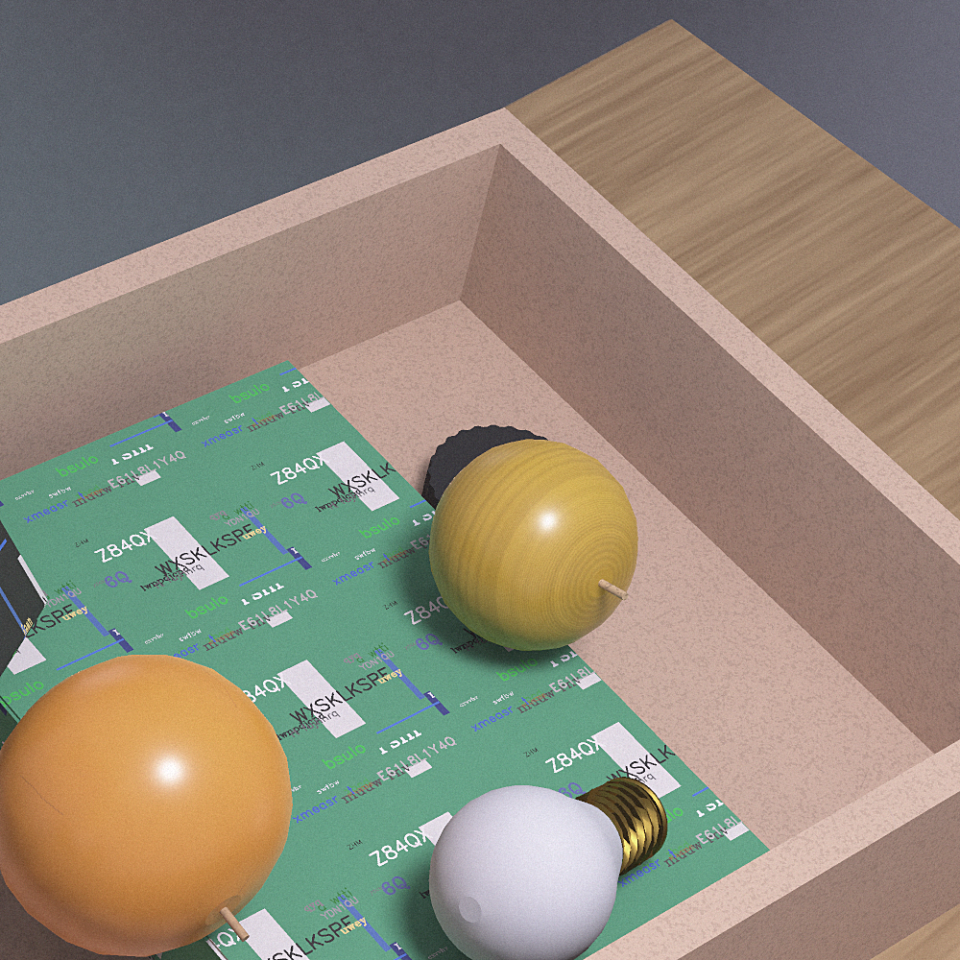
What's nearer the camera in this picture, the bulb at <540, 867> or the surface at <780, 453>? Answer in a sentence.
Between the surface at <780, 453> and the bulb at <540, 867>, the nearer to the camera turns out to be the bulb at <540, 867>.
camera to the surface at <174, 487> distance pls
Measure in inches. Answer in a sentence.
The camera is separated from the surface at <174, 487> by 43.3 in.
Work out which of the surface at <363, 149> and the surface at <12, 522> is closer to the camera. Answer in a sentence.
Depth-wise, of the surface at <363, 149> and the surface at <12, 522>, the nearer is the surface at <12, 522>.
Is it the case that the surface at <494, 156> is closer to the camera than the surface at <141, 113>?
yes
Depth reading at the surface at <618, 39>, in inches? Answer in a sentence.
Looking through the camera, the surface at <618, 39> is about 94.1 in away.
